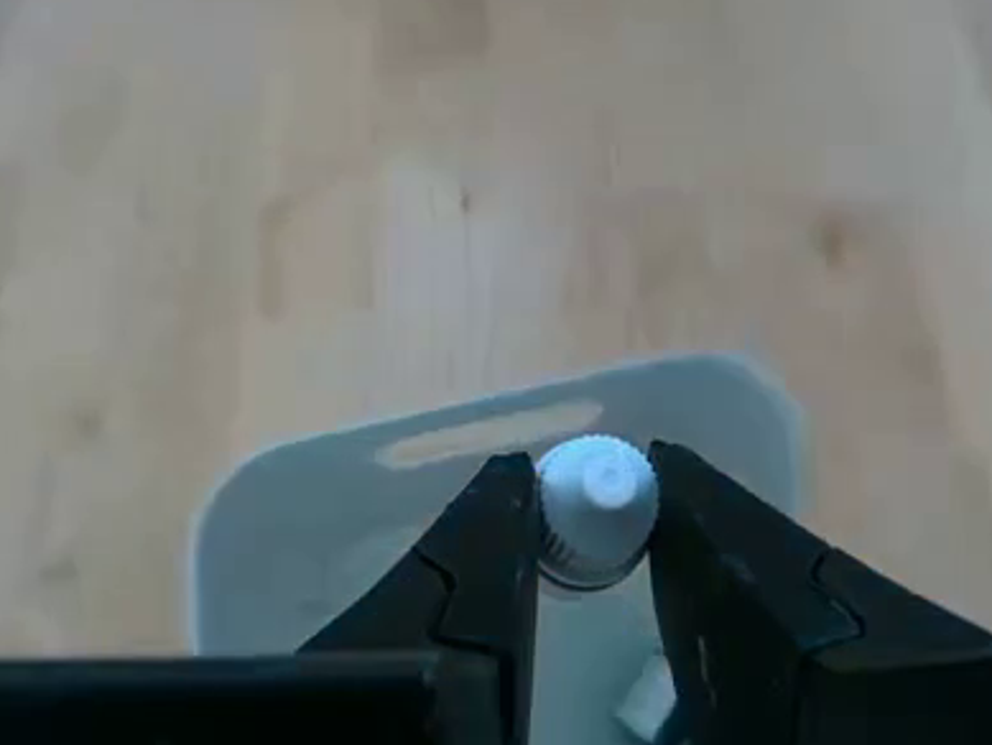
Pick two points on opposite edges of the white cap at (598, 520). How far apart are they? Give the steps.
Physical span ≈ 1.9 cm
Edge pixels: (596, 434), (601, 587)
Apparent span = √((601 − 596)² + (587 − 434)²) = 153 px
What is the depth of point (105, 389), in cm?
28.7
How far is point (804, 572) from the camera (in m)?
0.07
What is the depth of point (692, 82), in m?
0.32
